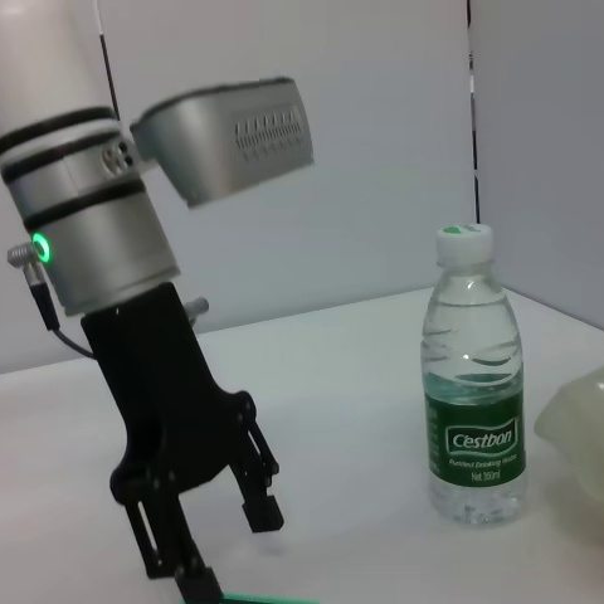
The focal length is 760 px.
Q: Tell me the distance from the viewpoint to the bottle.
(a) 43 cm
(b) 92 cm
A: a
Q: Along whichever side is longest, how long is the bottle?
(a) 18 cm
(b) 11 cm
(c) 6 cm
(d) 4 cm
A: a
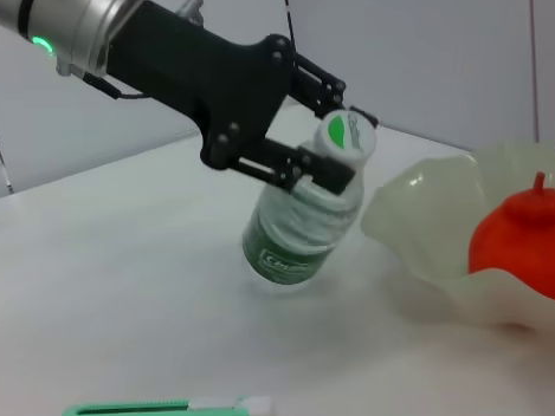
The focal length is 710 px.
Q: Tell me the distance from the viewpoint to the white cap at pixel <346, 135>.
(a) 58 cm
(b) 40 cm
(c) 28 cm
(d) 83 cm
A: b
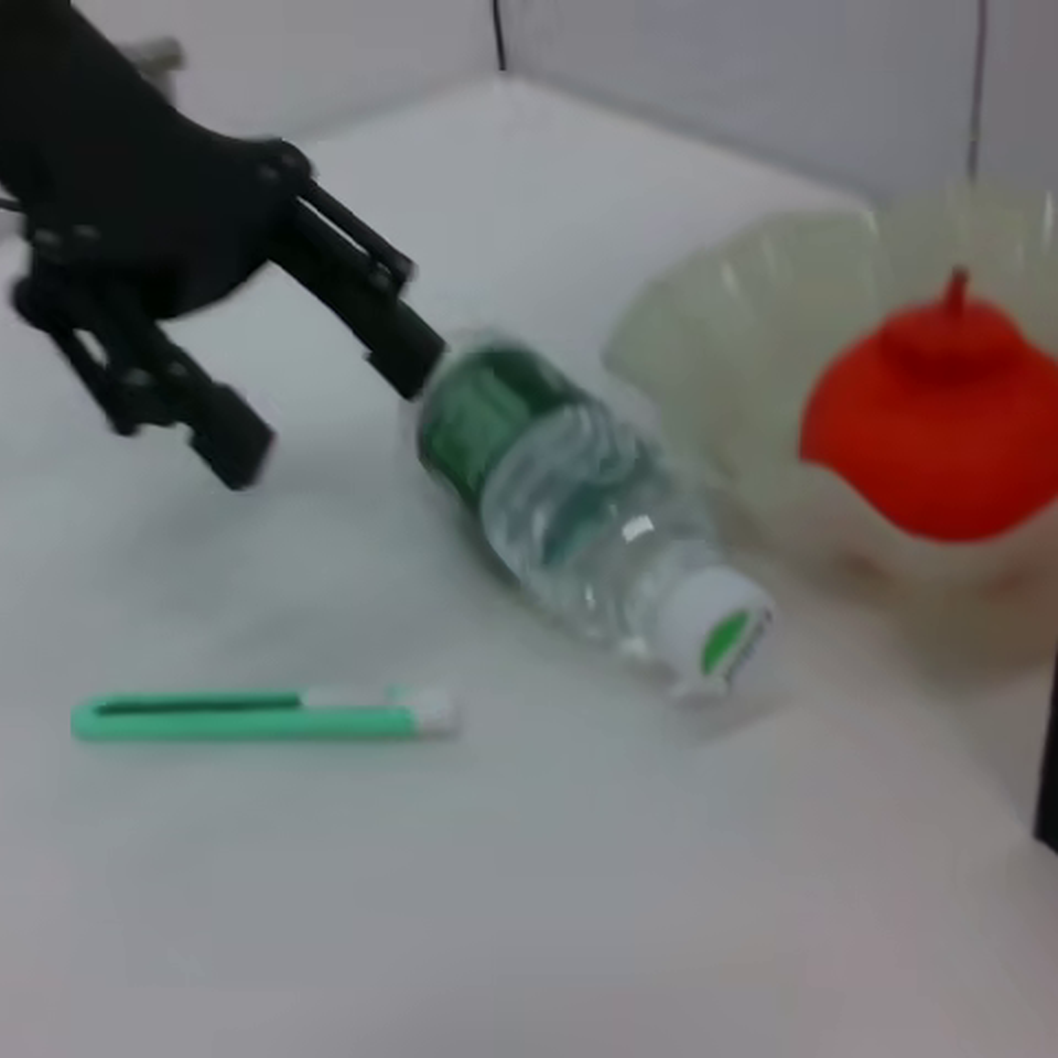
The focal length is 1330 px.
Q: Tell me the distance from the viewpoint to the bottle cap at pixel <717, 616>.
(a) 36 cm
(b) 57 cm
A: a
